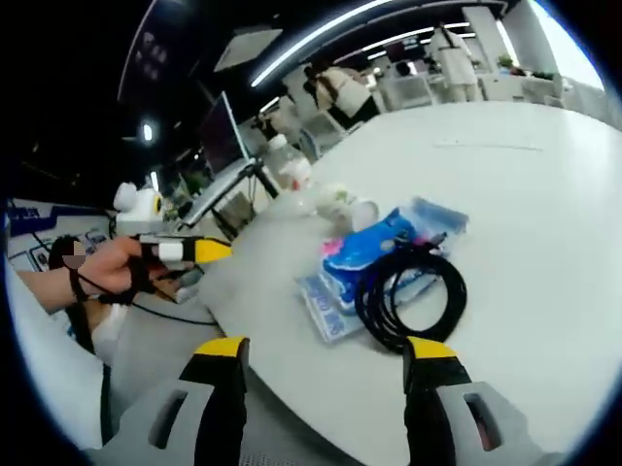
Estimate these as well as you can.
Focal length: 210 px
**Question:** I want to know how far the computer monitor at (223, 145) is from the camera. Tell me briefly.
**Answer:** The computer monitor at (223, 145) sits about 0.559 m away.

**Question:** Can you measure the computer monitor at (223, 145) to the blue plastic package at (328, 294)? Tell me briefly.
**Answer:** ~0.595 m

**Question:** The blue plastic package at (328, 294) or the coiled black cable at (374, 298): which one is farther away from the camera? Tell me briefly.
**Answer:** My answer is the blue plastic package.

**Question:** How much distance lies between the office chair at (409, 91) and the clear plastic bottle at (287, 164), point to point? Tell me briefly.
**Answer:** Around 2.512 m.

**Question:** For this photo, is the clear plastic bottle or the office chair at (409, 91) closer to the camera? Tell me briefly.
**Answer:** Looks like the clear plastic bottle.

